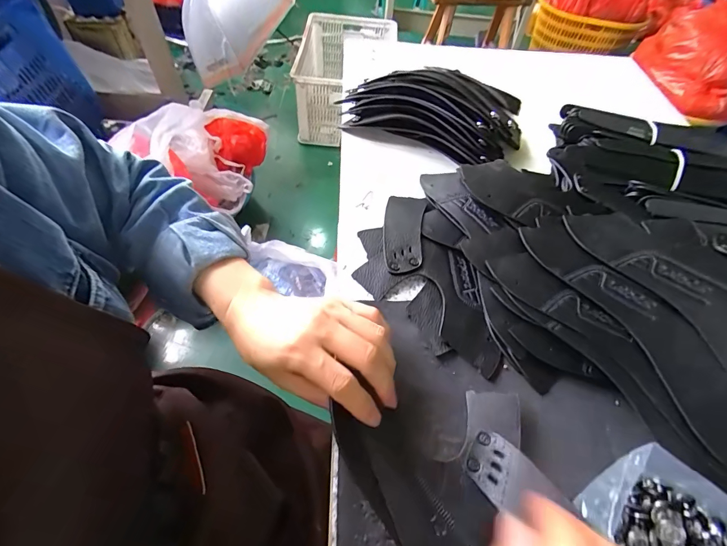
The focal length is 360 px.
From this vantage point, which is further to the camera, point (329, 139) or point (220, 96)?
point (220, 96)

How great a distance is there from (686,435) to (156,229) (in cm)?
40.7

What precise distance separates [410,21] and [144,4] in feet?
5.23

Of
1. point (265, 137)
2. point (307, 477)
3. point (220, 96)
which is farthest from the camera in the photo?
point (220, 96)

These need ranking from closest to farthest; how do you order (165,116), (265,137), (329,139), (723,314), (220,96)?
(723,314) → (165,116) → (265,137) → (329,139) → (220,96)

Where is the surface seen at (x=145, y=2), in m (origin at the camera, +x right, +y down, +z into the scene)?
(-0.714, -0.883, 1.179)

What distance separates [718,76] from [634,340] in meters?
1.79

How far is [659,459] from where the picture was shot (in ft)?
0.66

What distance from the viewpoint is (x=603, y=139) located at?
1.410 feet

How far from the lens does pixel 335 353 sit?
0.748ft

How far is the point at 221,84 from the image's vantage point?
6.159ft

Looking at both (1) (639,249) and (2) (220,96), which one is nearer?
(1) (639,249)

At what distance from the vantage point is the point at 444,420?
256 mm

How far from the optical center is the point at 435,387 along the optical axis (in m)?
0.27

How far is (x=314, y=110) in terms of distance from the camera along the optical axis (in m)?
1.61

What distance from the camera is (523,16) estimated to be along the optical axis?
2.21 meters

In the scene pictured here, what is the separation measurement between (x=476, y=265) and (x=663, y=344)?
5.54 inches

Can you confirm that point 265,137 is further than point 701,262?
Yes

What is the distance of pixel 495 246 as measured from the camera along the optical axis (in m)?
0.32

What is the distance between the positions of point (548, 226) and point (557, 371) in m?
0.13

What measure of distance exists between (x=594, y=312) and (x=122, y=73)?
169.9cm

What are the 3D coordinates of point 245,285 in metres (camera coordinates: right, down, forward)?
(-0.090, 0.009, 0.277)

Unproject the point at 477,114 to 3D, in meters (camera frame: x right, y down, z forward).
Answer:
(0.136, -0.190, 0.431)
